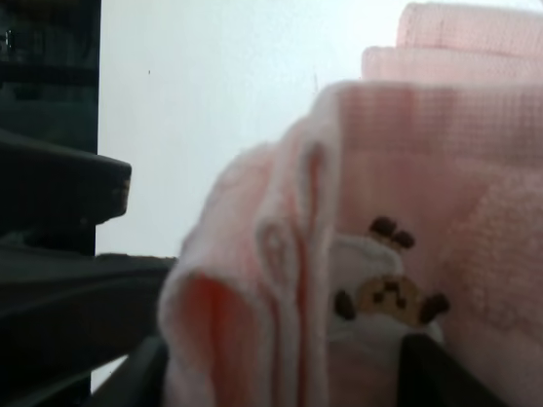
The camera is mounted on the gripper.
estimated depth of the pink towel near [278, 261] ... 10 cm.
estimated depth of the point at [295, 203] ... 10 cm.
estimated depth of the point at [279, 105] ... 23 cm.
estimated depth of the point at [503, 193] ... 11 cm.
